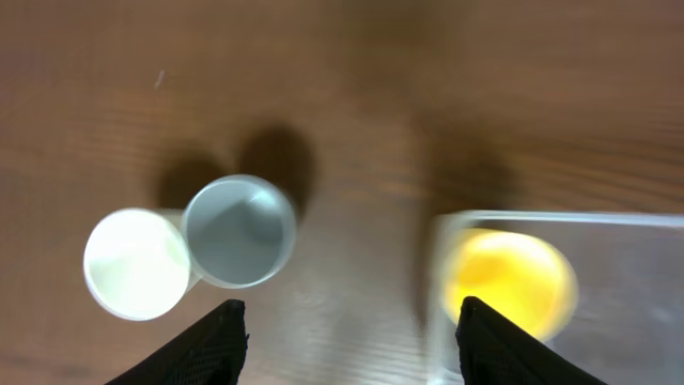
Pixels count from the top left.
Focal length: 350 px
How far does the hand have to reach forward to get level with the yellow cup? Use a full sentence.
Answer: Along where the gripper points, the separation between its tips and the yellow cup is 134mm.
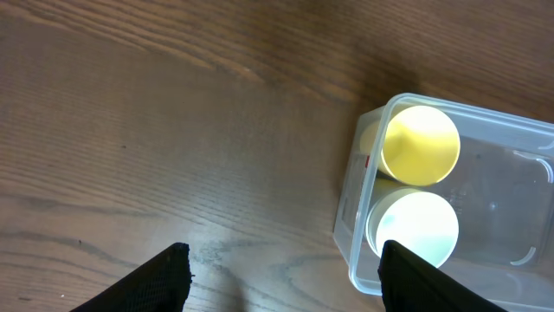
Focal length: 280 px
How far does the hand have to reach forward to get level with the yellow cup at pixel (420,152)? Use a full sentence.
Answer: Along where the gripper points, the separation between its tips and the yellow cup at pixel (420,152) is 213mm.
